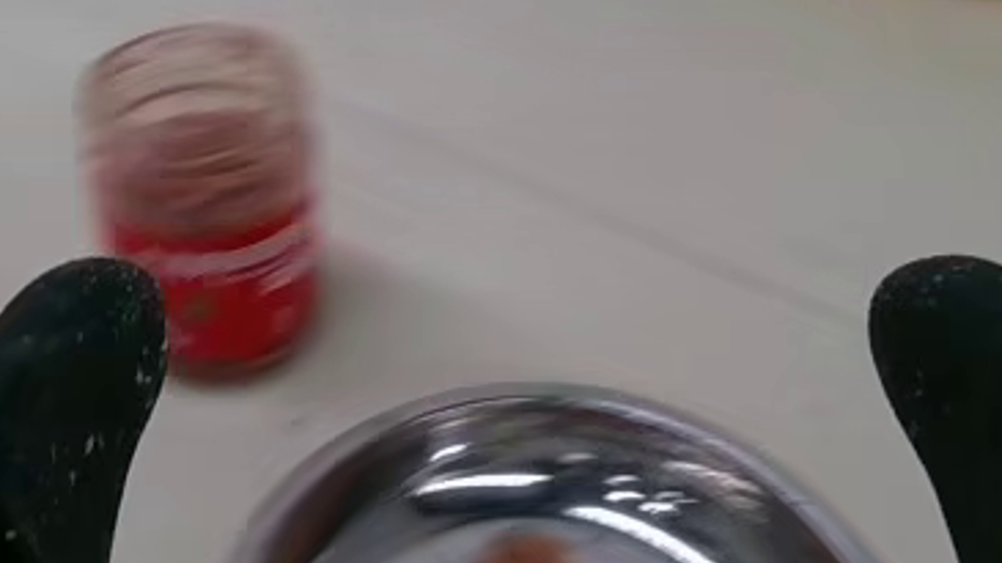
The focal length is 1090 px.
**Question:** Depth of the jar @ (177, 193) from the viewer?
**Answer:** It's about 10.3 in away.

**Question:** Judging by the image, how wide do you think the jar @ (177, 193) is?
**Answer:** Maybe 2.1 in.

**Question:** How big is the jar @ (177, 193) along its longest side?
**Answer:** 3.7 in end to end.

